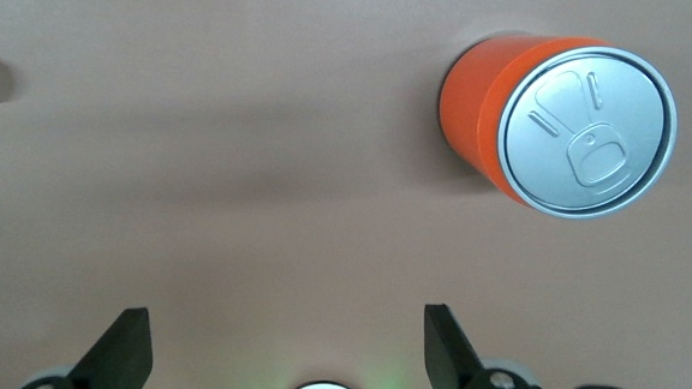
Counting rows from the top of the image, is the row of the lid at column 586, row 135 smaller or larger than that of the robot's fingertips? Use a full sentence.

The row number is smaller for the lid at column 586, row 135.

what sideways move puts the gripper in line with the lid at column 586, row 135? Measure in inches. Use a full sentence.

To line the gripper up with the lid at column 586, row 135, it needs to move 10.4in to the right.

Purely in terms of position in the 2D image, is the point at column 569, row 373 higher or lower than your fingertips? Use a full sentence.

In the 2D image, the point at column 569, row 373 appears lower than the fingertips.

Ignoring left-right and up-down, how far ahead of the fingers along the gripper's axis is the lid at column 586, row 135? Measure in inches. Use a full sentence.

Projected onto the approach axis, the distance from the fingertips to the lid at column 586, row 135 comes to 10.7in.

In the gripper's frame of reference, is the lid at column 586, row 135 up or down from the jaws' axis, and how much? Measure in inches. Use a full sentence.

The up/down move of the end effector in its own frame that lines it up with the lid at column 586, row 135 is 1.4in up.

